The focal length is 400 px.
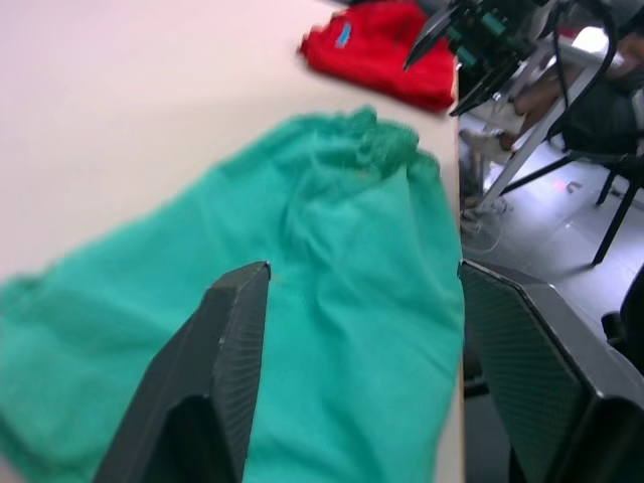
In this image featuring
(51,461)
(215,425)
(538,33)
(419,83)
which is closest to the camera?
(215,425)

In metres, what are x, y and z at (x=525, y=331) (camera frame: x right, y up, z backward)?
(0.036, -0.016, -0.069)

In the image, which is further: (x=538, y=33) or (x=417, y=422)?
(x=538, y=33)

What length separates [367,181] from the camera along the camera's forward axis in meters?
0.36

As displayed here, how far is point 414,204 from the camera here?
361mm

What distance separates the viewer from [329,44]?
0.55 meters

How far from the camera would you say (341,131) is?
38.9cm

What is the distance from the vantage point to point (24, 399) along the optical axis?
178 mm

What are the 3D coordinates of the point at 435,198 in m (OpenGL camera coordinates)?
(0.104, 0.039, -0.365)

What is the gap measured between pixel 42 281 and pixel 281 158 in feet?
0.66

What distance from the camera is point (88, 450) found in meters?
0.17

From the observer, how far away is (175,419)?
55 millimetres

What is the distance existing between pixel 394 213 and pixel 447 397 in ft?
0.49

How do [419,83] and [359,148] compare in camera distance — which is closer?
[359,148]

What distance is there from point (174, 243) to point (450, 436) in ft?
0.69

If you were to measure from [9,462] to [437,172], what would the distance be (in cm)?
36.6

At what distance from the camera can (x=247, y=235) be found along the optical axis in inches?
11.39

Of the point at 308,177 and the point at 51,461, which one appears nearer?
the point at 51,461

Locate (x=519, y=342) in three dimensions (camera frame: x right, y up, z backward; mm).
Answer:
(36, -19, -72)

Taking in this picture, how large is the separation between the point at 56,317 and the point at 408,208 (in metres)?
0.26

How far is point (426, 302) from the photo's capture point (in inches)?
10.81

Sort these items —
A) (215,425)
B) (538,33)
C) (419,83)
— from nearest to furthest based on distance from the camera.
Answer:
(215,425) → (538,33) → (419,83)

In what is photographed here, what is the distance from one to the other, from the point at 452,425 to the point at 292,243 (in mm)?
160
